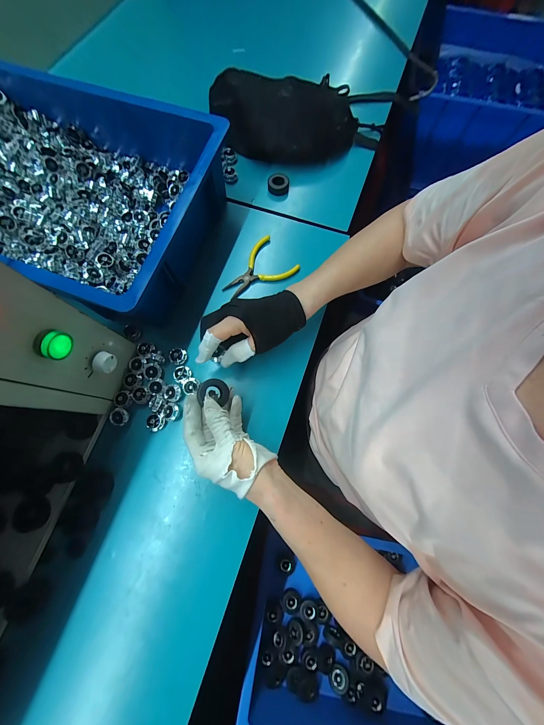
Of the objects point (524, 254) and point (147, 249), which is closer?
point (524, 254)

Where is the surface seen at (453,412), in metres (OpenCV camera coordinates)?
(0.135, 0.037, 0.195)

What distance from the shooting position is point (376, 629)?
261 millimetres

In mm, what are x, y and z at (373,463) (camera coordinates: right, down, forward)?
(100, 101, 260)

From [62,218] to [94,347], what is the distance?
0.769 ft

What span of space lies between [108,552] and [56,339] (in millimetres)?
278

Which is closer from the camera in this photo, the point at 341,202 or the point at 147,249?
the point at 147,249

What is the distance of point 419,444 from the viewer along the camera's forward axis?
21.5 cm

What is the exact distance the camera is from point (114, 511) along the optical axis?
34.5cm

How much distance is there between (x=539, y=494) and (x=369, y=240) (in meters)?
0.302

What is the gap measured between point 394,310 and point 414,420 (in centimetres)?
12.1

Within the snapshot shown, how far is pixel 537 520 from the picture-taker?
5.59 inches

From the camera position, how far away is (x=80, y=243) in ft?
1.282

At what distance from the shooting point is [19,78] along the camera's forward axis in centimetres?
39.4

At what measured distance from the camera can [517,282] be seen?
17.5cm

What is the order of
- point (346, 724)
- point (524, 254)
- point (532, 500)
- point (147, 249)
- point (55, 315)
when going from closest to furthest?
point (532, 500) < point (524, 254) < point (55, 315) < point (147, 249) < point (346, 724)

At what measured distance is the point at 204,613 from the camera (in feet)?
0.977

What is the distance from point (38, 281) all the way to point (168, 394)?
19.5 centimetres

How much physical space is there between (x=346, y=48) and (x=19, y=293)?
3.088ft

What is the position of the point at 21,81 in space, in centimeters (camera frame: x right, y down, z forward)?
(-37.9, -42.6, 39.6)

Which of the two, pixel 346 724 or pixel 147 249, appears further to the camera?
pixel 346 724

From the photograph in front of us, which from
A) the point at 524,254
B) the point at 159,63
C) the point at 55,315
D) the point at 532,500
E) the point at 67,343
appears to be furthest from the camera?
the point at 159,63

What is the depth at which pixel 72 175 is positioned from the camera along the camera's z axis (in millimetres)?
433
